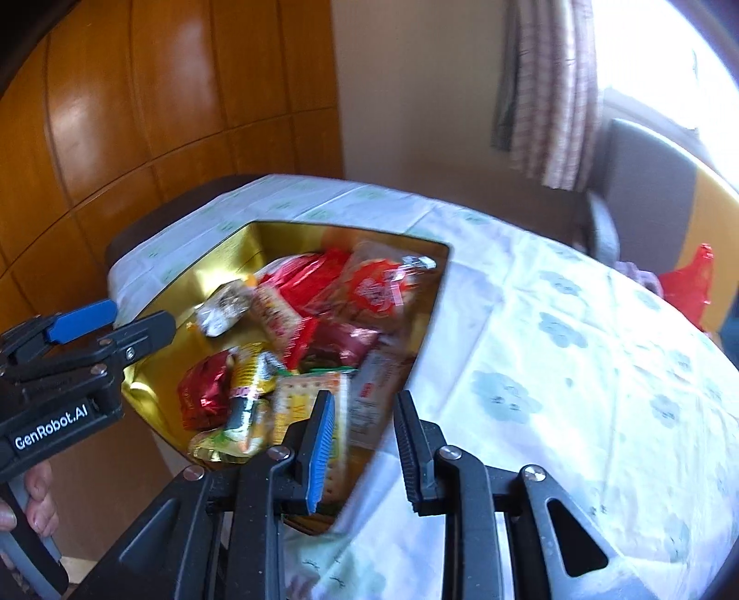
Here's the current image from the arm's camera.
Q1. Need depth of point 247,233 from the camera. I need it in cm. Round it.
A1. 36 centimetres.

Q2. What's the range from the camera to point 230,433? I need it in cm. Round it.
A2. 16 centimetres.

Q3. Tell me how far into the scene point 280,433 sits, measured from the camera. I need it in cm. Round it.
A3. 17 centimetres.

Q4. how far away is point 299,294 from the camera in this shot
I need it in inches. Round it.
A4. 11 inches.

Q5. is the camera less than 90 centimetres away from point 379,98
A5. No.

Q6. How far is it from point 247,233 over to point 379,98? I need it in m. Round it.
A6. 1.43 metres.

